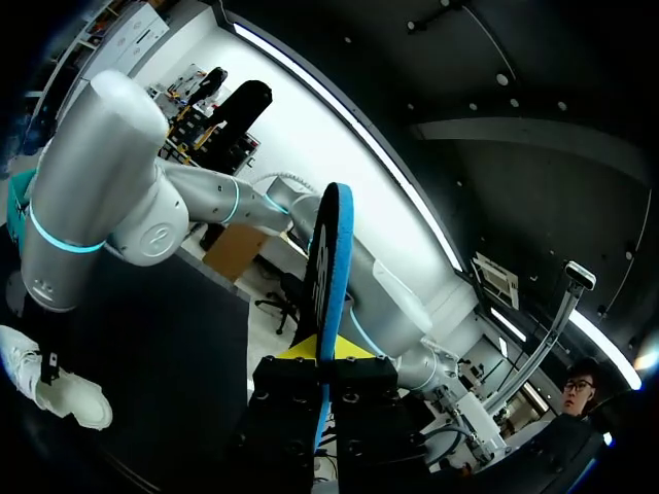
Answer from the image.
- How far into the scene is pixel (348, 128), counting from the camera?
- Approximately 2886 mm.
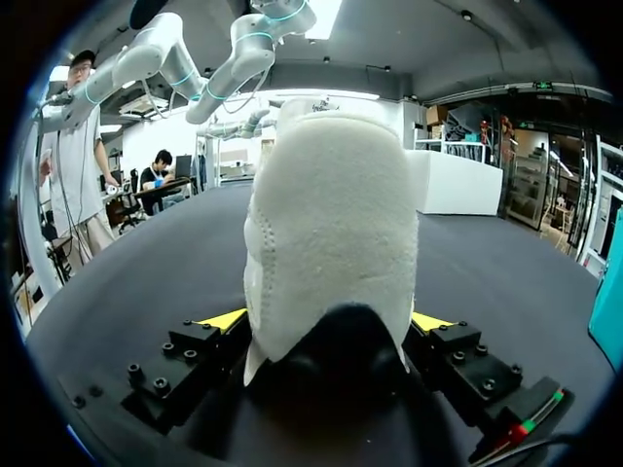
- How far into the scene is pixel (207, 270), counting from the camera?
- Approximately 191 mm.
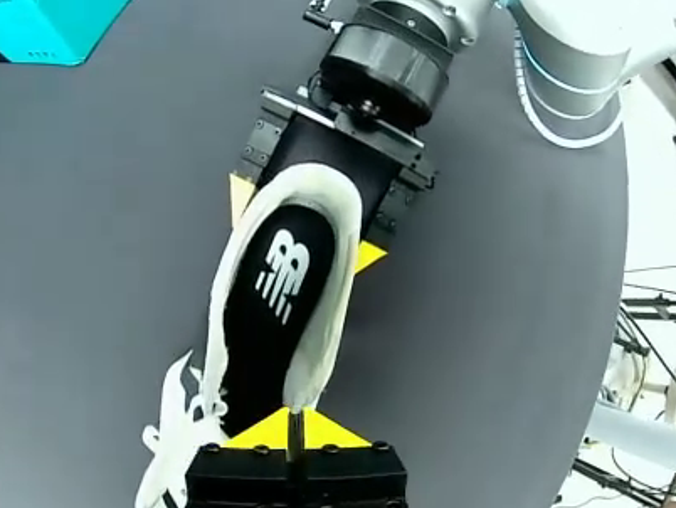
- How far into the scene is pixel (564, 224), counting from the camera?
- Approximately 340 mm.
